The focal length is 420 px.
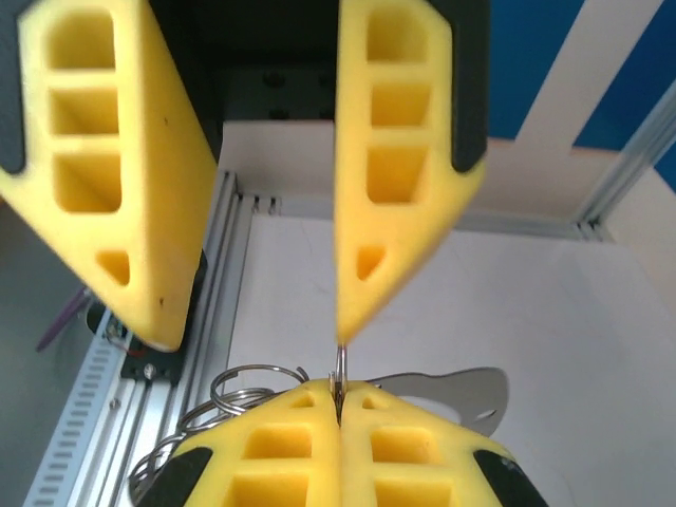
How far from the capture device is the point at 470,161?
70 mm

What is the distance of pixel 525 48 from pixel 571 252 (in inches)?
14.39

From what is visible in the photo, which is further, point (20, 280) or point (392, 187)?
point (20, 280)

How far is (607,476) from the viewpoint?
0.49 meters

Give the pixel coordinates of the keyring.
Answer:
(338,365)

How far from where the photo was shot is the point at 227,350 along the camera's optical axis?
541 millimetres

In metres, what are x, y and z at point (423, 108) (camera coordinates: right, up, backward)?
(0.015, 0.026, -0.073)

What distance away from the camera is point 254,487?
59mm

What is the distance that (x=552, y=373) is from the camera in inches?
22.75

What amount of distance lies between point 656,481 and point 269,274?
1.837 ft

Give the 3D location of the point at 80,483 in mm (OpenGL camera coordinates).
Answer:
(-262, -236, -422)

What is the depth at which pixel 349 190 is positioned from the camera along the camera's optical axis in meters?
0.07

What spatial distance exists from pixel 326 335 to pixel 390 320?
0.10m

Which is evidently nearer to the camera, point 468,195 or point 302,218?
point 468,195

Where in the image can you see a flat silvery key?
[465, 386]

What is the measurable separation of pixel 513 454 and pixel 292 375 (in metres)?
0.28

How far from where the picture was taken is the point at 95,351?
0.52 m

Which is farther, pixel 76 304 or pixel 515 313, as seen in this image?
pixel 515 313

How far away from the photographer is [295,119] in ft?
0.42
